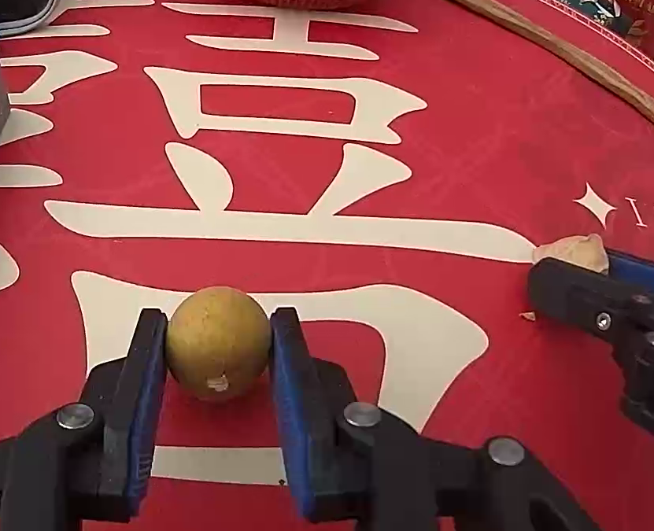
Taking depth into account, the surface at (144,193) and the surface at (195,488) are 10.0 centimetres apart.
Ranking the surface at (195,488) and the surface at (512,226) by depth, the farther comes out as the surface at (512,226).
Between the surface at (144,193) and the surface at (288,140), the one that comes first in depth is the surface at (144,193).
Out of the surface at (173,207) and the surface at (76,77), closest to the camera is the surface at (173,207).
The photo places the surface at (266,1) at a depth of 24.3 centimetres.
